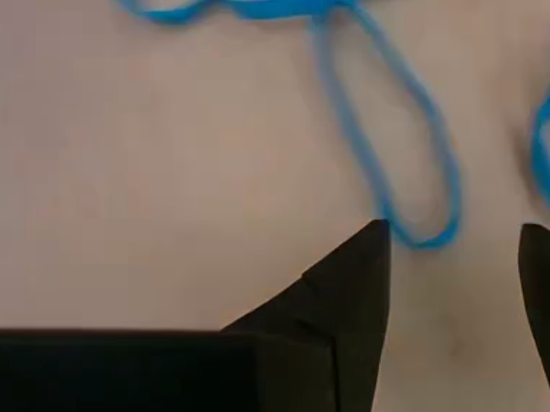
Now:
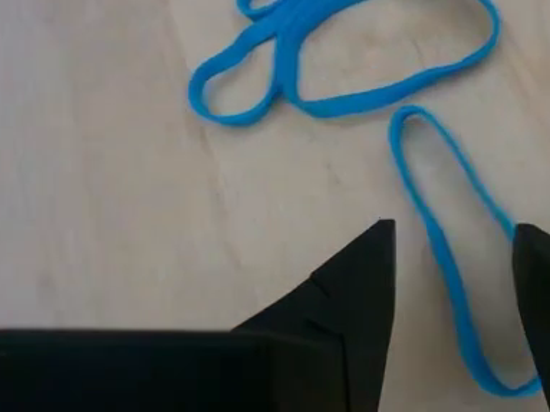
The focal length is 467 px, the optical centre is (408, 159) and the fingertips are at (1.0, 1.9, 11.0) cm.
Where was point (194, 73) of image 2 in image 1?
out of view
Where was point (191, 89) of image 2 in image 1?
out of view
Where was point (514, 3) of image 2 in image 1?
out of view
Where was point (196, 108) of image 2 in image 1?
[122, 1]
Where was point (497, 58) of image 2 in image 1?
out of view
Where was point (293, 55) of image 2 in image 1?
out of view
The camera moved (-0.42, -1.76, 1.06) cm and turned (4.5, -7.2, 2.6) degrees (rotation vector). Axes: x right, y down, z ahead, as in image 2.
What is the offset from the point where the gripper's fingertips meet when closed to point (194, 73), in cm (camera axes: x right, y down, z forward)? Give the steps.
Same point in image 1: out of view, so can't triangulate
Depth by eye ≈ 15.0 cm
Right of the camera = (x − centre x) × depth ÷ focal length = (194 − 408) × 15.0 ÷ 467 = -6.9 cm
Down from the camera = (y − centre y) × depth ÷ focal length = (73 − 159) × 15.0 ÷ 467 = -2.8 cm
From the fingertips = (right, down, depth) − fingertips = (-6.9, -2.8, 15.0) − (1.0, 1.9, 11.0) = (-7.9, -4.7, 4.0) cm
Between the fingers? no
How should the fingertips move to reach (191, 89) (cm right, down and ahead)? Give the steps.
Same point in image 1: out of view, so can't triangulate
Depth by eye ≈ 14.8 cm
Right of the camera = (x − centre x) × depth ÷ focal length = (191 − 408) × 14.8 ÷ 467 = -6.9 cm
Down from the camera = (y − centre y) × depth ÷ focal length = (89 − 159) × 14.8 ÷ 467 = -2.2 cm
From the fingertips = (right, down, depth) − fingertips = (-6.9, -2.2, 14.8) − (1.0, 1.9, 11.0) = (-7.9, -4.1, 3.8) cm
Between the fingers? no
